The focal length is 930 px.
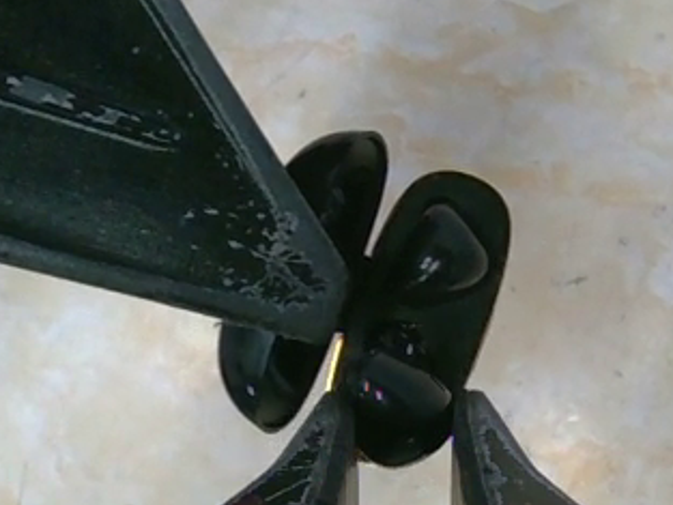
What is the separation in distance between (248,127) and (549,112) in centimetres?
19.6

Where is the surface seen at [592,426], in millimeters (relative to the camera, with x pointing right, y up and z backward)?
(84, -57, -296)

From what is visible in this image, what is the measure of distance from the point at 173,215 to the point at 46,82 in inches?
0.98

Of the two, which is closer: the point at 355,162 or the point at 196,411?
the point at 355,162

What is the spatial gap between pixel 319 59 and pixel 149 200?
22.0 cm

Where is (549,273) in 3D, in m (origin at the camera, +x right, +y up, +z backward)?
(0.072, -0.007, -0.308)

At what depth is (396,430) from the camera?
5.67 inches

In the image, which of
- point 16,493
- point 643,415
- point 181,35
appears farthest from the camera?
point 16,493

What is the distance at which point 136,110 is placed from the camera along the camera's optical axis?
13.8 cm

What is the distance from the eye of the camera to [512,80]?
32.0 cm

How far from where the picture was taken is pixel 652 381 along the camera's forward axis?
0.291 meters

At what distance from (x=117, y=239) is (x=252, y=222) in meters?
0.019

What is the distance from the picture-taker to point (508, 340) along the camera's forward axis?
1.017 ft

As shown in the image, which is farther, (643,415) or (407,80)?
(407,80)

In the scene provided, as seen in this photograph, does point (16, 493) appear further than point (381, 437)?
Yes

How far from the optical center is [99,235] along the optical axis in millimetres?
138

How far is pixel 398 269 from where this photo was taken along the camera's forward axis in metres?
0.157

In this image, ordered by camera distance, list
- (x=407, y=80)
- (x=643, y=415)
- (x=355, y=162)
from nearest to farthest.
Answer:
(x=355, y=162) → (x=643, y=415) → (x=407, y=80)

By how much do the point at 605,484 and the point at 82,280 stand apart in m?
0.210

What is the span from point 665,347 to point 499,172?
81 mm

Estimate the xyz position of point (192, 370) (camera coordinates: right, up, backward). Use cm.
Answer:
(-5.2, -4.4, -35.2)

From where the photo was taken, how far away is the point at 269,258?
0.464ft

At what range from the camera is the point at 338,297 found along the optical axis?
0.144 meters
